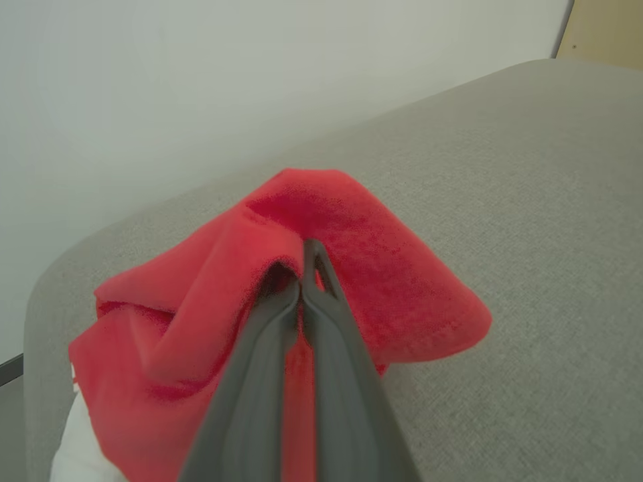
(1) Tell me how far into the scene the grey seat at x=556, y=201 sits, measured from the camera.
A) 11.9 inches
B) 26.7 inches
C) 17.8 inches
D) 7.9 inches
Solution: A)
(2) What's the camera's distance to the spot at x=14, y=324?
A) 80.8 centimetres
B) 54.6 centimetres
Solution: B)
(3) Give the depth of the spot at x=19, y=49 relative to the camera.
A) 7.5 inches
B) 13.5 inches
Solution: B)
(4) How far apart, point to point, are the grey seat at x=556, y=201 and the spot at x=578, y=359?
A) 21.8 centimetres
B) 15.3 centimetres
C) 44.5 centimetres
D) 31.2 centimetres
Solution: B)
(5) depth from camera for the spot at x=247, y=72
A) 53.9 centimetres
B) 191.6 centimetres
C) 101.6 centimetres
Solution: A)
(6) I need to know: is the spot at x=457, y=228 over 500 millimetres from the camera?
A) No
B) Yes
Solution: A)
